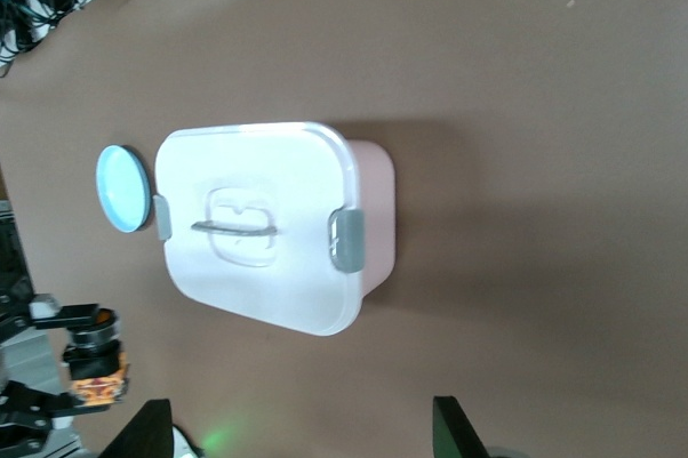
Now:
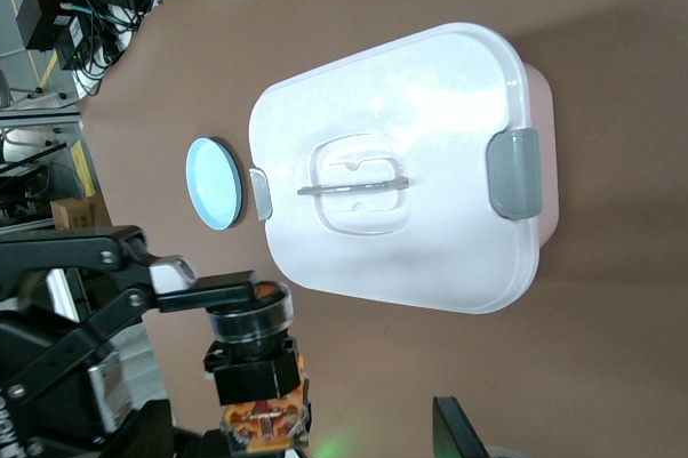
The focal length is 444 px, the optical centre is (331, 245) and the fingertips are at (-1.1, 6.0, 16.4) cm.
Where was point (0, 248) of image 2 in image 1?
out of view
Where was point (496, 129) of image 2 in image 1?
[335, 207]
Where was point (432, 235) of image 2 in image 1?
[291, 274]
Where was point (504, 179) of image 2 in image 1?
[338, 244]
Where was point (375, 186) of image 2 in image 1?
[250, 233]
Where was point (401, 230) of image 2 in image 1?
[270, 266]
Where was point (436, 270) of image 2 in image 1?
[291, 300]
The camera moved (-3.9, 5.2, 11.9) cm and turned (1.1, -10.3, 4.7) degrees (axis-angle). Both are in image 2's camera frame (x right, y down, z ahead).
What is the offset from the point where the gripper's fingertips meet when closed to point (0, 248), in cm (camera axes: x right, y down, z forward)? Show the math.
Match in image 1: out of view, so can't triangulate
Estimated depth ≈ 19.7 cm
Right of the camera ≈ -14.9 cm
Down from the camera ≈ 0.2 cm
From the fingertips = (right, down, depth) − fingertips = (-14.9, 0.2, 19.7) − (-1.1, 6.0, 16.4) = (-13.8, -5.8, 3.3) cm
Between the fingers? no
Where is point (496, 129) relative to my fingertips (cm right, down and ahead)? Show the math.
Match in image 1: (335, 207)
Lens distortion: small
With the camera's turn undone = (335, 207) rotated by (-1.1, 10.3, -4.7) degrees = (413, 211)
Disparity in x = 413 − 496 = -83 px
Pixels from centre = 413 − 331 = 82 px
Depth = (focal length × move right − pixels from centre × move ahead) / disparity = (444 × (-3.9) − 82 × 11.9) / (-83) = (-1731.6 − 975.8) / (-83) = -2707.4 / (-83) = 32.6 cm
Right of the camera = (x − centre x) × depth / focal length = (496 − 331) × 32.6 / 444 = 12.1 cm
Down from the camera = (y − centre y) × depth / focal length = (129 − 245) × 32.6 / 444 = -8.5 cm
From the fingertips = (right, down, depth) − fingertips = (12.1, -8.5, 32.6) − (-1.1, 6.0, 16.4) = (13.2, -14.5, 16.2) cm
Between the fingers? no
